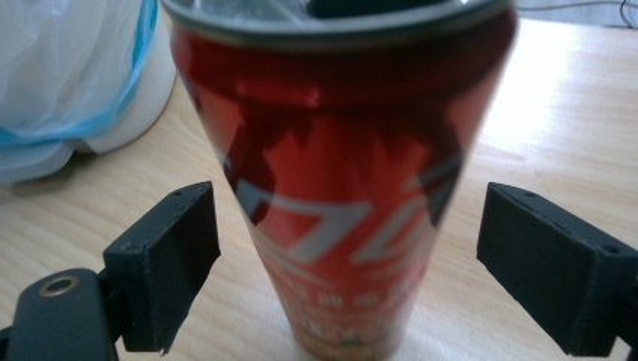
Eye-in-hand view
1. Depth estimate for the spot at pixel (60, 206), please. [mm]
It's about 217 mm away.
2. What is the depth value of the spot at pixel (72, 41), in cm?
The depth is 18.9 cm.
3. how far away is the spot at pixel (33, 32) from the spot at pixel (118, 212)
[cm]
I'd say 11.0 cm.
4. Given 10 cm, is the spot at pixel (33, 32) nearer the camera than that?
no
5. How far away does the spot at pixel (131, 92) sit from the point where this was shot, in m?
About 0.226 m from the camera.
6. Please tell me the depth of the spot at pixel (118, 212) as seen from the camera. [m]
It's about 0.210 m away.
